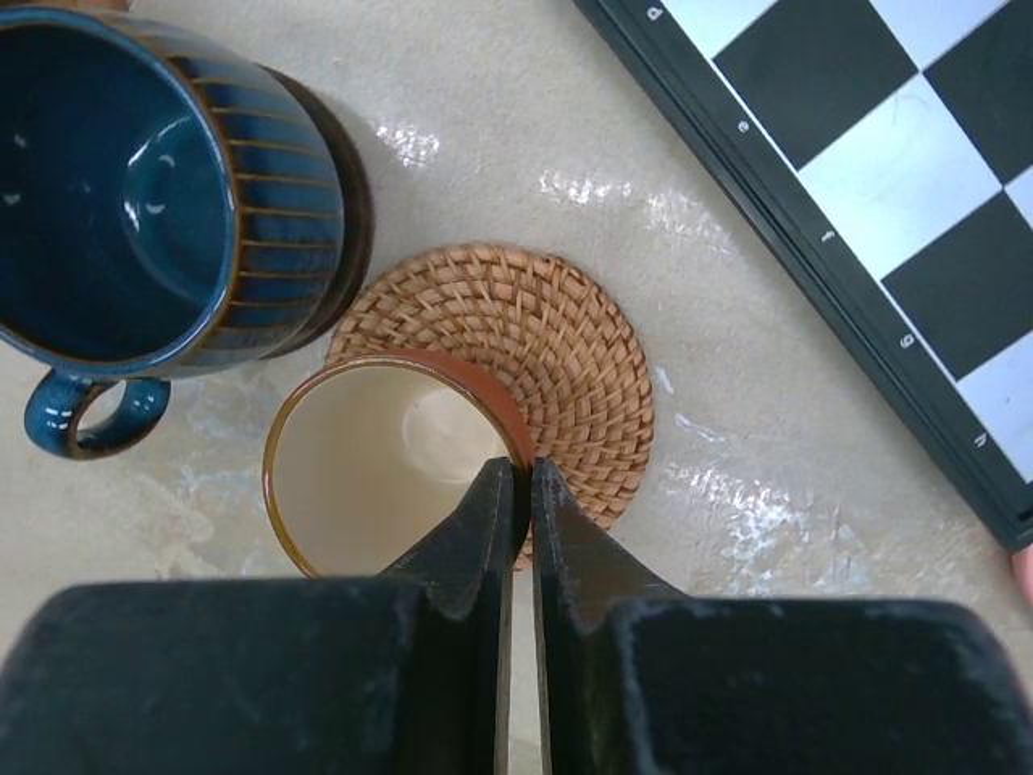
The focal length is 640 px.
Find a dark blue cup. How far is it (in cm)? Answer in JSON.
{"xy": [188, 217], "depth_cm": 19.1}
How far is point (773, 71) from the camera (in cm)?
15.5
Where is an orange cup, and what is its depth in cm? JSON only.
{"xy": [378, 444], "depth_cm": 17.1}
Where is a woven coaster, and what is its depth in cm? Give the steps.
Location: (510, 310)
Endpoints: (383, 275), (653, 435)
Apparent size = √((653 − 383)² + (435 − 275)²) = 314 px
Real size ≈ 9.6 cm
Distance = focal length × real size ÷ apparent size = 640 × 9.6 ÷ 314 = 19.6 cm
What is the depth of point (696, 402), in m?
0.20
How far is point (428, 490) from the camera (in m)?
0.18
